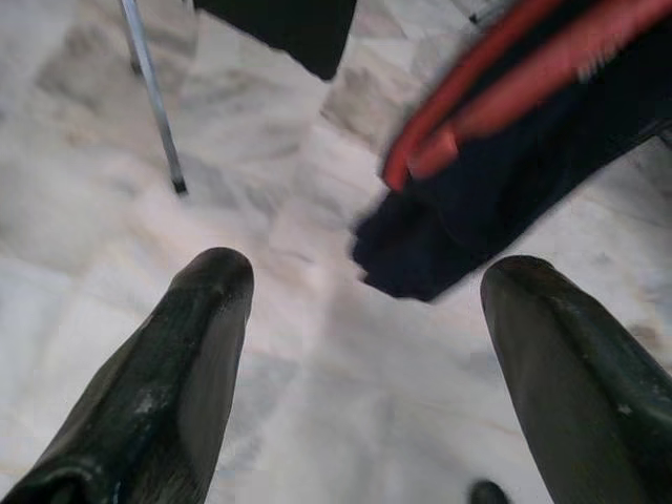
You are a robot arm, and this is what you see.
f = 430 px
In this image, the depth of the point at [149, 265] is roughly 768 mm.
In this image, the depth of the point at [592, 343] is roughly 64 mm.
Of the two, the point at [268, 152] and the point at [552, 287], the one nearest the camera is the point at [552, 287].
Of the pair the point at [60, 90] and the point at [63, 358], the one farther out is the point at [60, 90].
The point at [261, 374] sits 700 mm from the camera.
